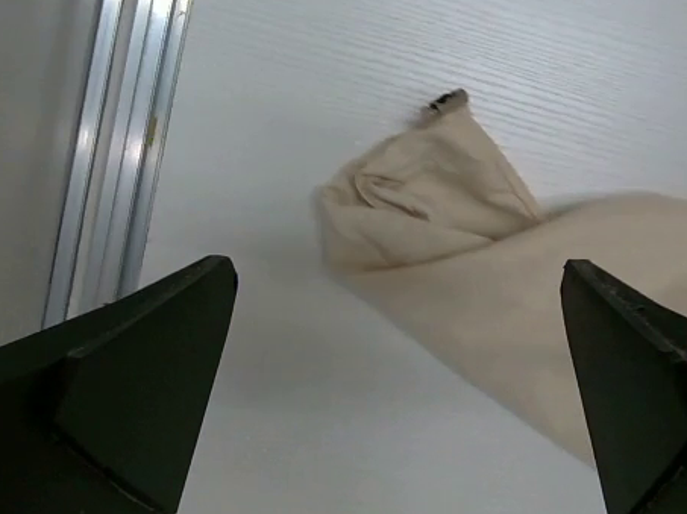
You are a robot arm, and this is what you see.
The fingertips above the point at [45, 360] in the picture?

Yes.

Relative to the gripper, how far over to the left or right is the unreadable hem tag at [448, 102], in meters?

The side offset from the fingertips to the unreadable hem tag at [448, 102] works out to 0.020 m right.

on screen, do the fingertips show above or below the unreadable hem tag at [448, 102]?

The fingertips appear below the unreadable hem tag at [448, 102] in the picture.

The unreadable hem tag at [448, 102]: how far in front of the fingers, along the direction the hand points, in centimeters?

The unreadable hem tag at [448, 102] lies ahead of the gripper tips, along the gripper axis, by 14.5 cm.

